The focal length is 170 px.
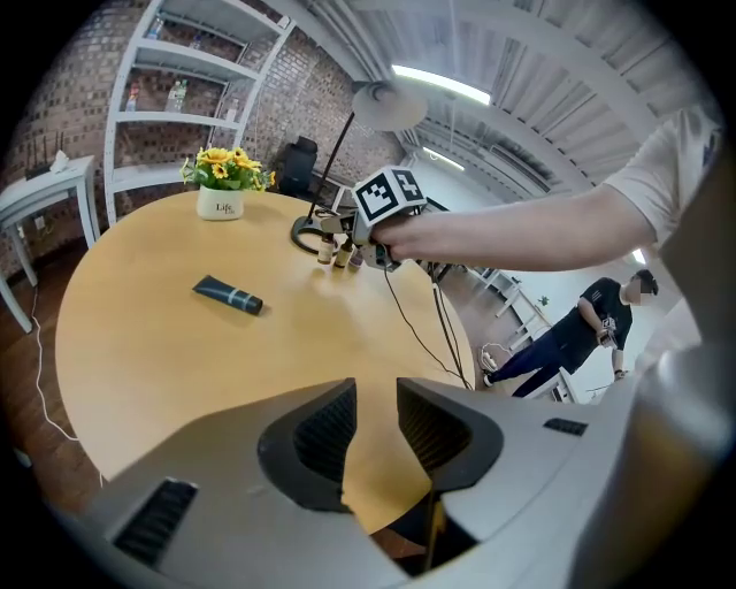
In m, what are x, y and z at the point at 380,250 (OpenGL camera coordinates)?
(0.014, 0.066, -0.291)

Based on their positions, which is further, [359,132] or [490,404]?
[359,132]

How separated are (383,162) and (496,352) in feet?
17.277

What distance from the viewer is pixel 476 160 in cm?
350.0

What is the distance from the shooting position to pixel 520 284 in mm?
4534

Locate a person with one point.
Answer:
[574,334]

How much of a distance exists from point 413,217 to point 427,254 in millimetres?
59

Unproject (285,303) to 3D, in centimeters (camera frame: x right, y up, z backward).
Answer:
(-14.4, -2.4, -27.2)

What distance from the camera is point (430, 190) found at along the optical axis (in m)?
5.024

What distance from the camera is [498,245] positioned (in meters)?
0.196

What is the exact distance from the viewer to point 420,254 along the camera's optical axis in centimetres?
26.1

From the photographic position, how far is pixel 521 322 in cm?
414.3

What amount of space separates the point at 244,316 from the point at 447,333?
452 mm

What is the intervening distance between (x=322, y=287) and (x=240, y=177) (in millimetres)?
349

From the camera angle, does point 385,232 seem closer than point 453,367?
Yes

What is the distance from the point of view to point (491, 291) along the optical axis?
5.199 meters

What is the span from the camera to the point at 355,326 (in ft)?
1.009

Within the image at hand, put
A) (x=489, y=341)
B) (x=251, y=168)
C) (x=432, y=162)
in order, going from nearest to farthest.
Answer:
(x=251, y=168), (x=489, y=341), (x=432, y=162)
